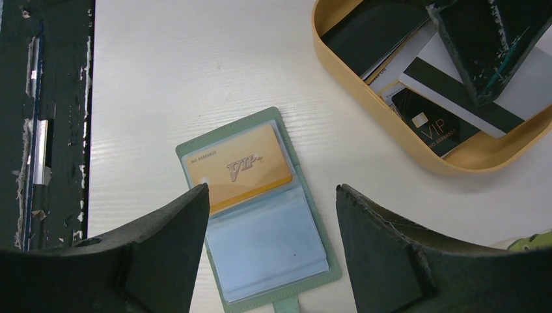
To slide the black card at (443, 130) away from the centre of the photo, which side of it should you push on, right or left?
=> left
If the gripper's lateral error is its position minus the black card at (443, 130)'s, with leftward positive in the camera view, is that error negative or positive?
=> positive
